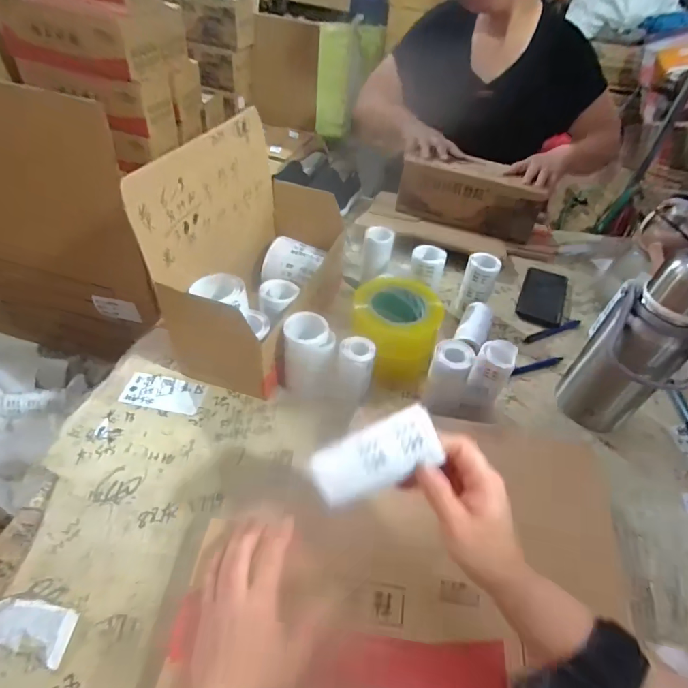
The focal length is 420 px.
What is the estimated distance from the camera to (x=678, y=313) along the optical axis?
45.1cm

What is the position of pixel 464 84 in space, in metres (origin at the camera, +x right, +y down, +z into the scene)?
(0.303, -0.642, 1.086)

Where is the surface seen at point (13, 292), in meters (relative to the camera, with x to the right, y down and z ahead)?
(-0.706, -0.105, 0.929)

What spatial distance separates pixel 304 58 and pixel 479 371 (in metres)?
1.361

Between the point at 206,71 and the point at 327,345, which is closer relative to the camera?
the point at 327,345

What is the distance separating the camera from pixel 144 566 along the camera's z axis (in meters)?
0.409

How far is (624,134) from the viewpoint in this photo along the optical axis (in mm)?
1746

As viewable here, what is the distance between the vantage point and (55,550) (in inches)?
15.90

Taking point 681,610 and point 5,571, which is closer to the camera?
point 5,571

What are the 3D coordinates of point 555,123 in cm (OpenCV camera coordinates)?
(58.9, -60.5, 119.5)

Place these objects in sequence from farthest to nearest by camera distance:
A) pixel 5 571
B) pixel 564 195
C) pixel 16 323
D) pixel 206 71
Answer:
pixel 564 195 → pixel 206 71 → pixel 16 323 → pixel 5 571

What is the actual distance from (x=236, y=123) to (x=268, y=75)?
1.084 metres

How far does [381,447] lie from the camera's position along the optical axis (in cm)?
30.8

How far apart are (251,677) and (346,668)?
0.080 meters

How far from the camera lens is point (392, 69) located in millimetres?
1173

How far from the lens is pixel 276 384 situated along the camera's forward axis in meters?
0.557

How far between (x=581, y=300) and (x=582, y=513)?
515mm

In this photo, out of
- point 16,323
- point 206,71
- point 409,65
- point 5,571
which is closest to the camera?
point 5,571

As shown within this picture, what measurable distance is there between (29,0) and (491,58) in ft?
3.326

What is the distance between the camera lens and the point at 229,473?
1.581 ft

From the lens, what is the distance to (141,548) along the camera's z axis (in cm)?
41.9

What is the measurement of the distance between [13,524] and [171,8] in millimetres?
1242

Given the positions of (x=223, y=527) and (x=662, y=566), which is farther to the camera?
(x=662, y=566)
